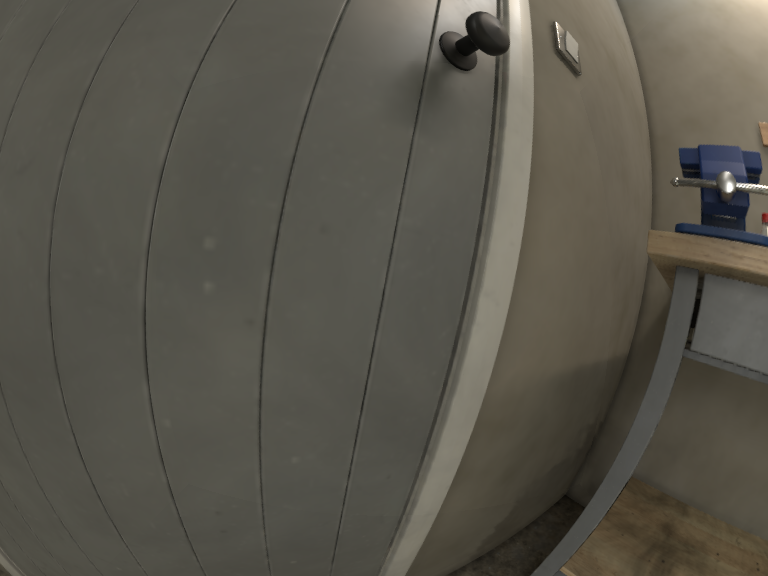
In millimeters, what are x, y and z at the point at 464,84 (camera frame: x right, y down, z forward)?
(87, -220, 252)

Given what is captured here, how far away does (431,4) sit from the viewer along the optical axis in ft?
0.702

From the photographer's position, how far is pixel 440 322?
0.288m

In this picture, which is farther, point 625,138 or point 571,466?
point 571,466

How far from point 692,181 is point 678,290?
184 millimetres

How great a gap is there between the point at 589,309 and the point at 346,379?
0.489 m

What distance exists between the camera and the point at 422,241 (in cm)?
26.1

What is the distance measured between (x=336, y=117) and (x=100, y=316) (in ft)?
0.799

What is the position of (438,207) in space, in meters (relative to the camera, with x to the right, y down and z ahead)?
(0.051, -0.076, 0.262)

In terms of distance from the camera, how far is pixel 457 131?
0.845 feet

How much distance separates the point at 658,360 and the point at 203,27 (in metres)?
0.685

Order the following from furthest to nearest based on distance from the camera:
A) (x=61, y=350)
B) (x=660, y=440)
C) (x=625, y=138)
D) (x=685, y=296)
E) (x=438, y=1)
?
1. (x=660, y=440)
2. (x=625, y=138)
3. (x=685, y=296)
4. (x=438, y=1)
5. (x=61, y=350)

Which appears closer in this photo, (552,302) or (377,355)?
(377,355)

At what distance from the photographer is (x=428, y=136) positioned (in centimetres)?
24.4

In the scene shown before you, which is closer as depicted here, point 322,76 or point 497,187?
point 322,76

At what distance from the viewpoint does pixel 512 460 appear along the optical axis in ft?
1.444

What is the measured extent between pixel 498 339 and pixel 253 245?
0.272m

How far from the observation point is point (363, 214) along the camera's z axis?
230mm

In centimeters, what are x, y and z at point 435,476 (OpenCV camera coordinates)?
(6.7, 24.6, 32.0)

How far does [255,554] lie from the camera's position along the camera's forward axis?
233 mm

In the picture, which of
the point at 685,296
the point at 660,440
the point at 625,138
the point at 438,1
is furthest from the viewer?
the point at 660,440

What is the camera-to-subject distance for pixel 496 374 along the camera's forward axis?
1.143 ft

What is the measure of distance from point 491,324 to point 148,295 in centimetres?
32.3
